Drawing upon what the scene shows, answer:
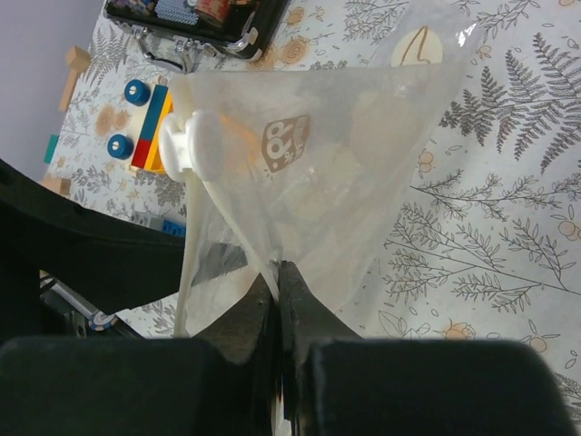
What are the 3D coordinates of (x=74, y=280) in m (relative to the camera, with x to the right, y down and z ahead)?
(-0.094, 0.027, 0.168)

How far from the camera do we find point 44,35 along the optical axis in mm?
645

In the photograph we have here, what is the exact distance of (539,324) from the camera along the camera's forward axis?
0.829 ft

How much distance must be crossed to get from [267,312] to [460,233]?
232mm

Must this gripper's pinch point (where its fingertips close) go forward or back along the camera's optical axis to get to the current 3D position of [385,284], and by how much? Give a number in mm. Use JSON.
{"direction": "forward", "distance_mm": 160}

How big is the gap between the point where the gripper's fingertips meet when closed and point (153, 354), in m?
0.117

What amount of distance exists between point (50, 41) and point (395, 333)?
2.358 feet

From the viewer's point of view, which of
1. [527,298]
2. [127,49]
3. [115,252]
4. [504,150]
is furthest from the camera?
[127,49]

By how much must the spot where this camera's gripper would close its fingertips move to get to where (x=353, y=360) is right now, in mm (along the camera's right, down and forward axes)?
(9, -8, -116)

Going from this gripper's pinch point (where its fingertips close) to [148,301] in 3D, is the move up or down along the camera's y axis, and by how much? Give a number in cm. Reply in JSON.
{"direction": "down", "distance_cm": 2.2}

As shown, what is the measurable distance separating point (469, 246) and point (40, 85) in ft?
2.363

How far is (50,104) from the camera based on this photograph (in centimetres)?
68.2

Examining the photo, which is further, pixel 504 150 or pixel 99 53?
pixel 99 53

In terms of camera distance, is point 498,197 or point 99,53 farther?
point 99,53

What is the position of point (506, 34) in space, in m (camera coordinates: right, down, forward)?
(0.160, -0.136, 0.293)

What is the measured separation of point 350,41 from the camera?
1.192 feet

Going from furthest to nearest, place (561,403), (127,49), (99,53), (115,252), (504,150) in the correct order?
(99,53)
(127,49)
(504,150)
(115,252)
(561,403)

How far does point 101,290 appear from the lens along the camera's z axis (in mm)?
179

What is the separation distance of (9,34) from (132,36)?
22.1 centimetres

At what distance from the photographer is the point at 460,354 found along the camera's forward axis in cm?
3.4

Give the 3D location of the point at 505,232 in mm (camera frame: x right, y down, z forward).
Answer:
(148, 10, 272)

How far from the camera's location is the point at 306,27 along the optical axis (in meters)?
0.394

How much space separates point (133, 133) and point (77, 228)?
0.324 m

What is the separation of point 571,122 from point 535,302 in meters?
0.122

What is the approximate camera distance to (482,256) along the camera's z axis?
277 millimetres

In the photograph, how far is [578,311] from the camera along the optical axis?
24.4 cm

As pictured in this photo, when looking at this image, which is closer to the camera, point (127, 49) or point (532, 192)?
point (532, 192)
